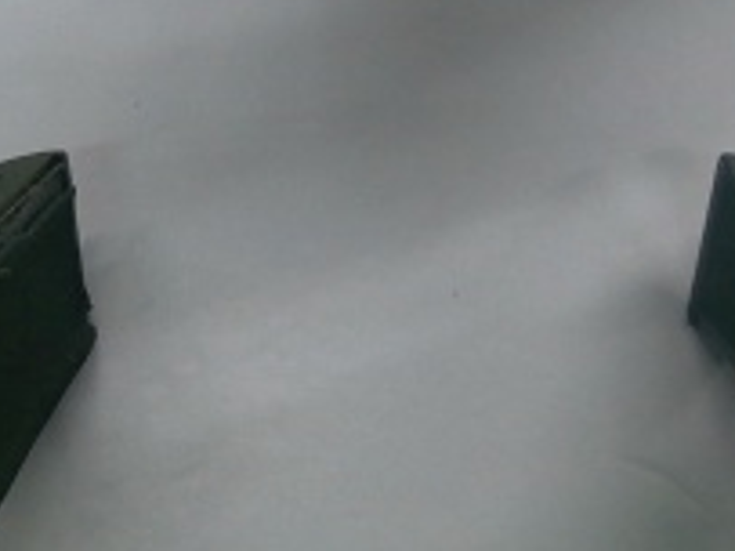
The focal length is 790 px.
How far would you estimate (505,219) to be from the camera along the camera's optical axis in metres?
0.110

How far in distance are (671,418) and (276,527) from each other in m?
0.051

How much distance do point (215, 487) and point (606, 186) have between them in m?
0.067

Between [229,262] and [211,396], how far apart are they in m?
0.018

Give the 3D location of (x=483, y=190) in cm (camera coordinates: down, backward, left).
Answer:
(-1.2, -11.1, -1.6)

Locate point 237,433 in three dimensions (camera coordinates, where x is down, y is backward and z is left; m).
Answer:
(0.019, -0.099, 0.016)

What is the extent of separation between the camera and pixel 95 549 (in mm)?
93

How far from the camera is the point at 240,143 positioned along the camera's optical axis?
0.368 ft

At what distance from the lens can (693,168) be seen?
0.114m

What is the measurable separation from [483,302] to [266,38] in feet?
0.171

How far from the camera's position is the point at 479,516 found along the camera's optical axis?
97 mm

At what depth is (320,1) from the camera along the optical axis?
0.121 meters

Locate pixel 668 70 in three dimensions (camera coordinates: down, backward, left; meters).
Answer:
(-0.031, -0.120, -0.046)

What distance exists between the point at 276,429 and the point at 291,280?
0.019 meters

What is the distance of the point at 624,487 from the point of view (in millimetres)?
99

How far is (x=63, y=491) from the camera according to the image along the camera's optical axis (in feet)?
0.313

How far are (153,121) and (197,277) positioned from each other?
0.025m

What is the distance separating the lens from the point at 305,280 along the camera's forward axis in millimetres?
106

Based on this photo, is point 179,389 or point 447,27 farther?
point 447,27
